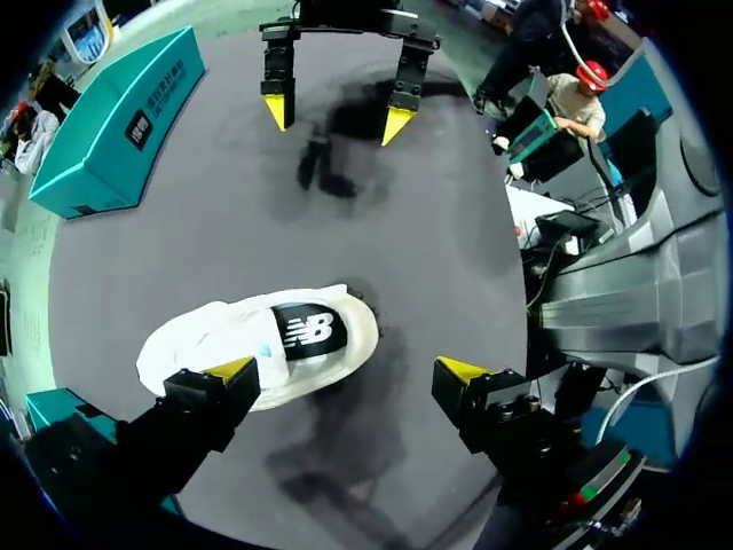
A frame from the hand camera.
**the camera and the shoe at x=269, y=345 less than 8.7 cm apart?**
no

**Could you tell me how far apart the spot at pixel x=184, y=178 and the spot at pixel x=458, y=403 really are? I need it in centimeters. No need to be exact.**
41 cm

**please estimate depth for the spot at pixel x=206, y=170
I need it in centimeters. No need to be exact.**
29 cm

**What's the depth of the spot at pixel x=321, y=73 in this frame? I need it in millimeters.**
353 mm

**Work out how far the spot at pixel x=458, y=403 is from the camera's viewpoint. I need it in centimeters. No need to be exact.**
7 cm

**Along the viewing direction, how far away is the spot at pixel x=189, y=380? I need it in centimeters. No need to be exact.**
6 cm

